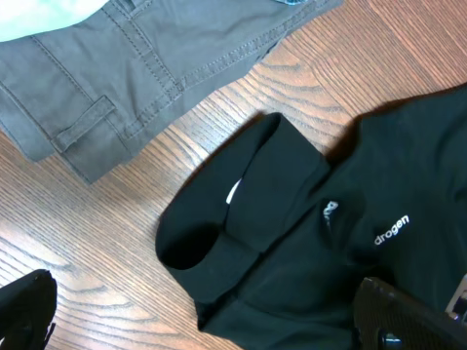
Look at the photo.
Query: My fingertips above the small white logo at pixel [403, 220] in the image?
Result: No.
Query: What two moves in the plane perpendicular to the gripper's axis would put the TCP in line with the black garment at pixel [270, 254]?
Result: To line the gripper up with the black garment at pixel [270, 254] in its own frame, it should move 2.4 inches to the right and 5.1 inches down.
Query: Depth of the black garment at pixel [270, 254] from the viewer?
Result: About 12.0 inches from the camera.
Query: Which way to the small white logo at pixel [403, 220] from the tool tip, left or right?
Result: Looks like right.
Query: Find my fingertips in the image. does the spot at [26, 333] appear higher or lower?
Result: In the image, the spot at [26, 333] appears lower than the fingertips.
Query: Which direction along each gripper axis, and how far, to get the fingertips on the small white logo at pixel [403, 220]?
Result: You'd move 8.5 inches to the right, 4.9 inches down and 8.7 inches forward.
